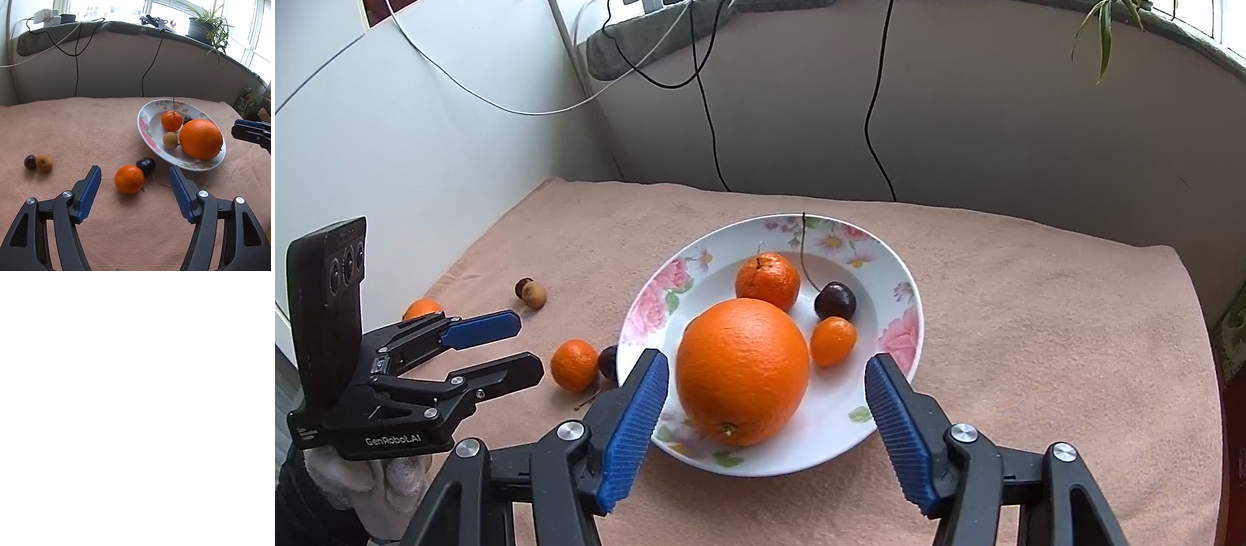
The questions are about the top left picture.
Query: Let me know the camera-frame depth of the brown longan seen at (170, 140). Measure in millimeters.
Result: 208mm.
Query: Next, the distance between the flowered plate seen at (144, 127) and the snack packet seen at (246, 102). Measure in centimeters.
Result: 80.9cm.
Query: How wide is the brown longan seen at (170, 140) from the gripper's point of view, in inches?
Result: 1.0in.
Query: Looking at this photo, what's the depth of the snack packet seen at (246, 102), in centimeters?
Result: 60.5cm.
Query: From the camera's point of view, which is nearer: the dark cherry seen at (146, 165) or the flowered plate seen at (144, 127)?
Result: The dark cherry.
